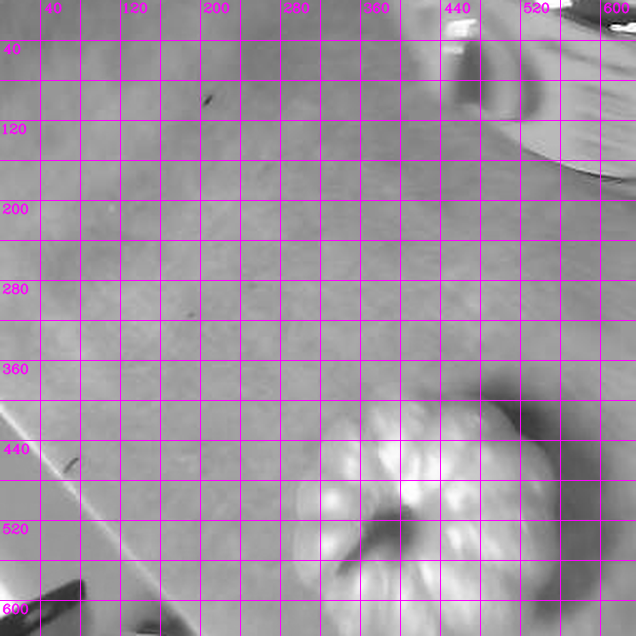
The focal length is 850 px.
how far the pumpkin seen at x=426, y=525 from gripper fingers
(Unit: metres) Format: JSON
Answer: {"result_m": 0.117}
